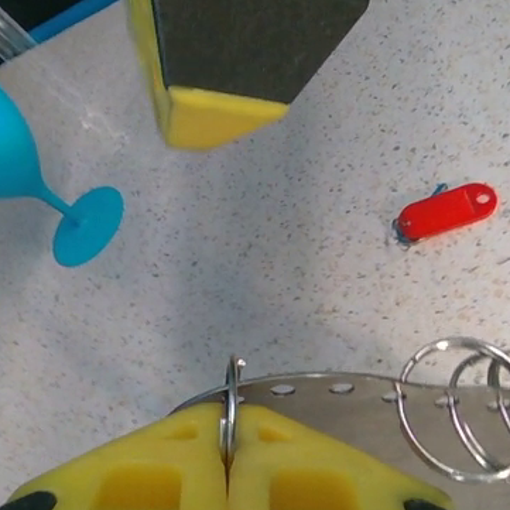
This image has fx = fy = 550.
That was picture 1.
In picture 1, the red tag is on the right.
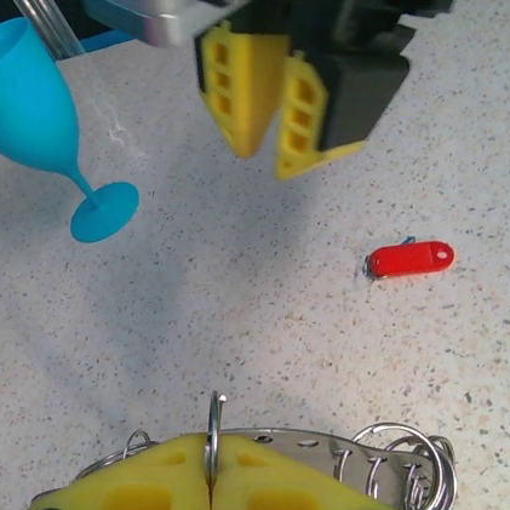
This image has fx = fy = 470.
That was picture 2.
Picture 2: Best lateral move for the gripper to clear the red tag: left.
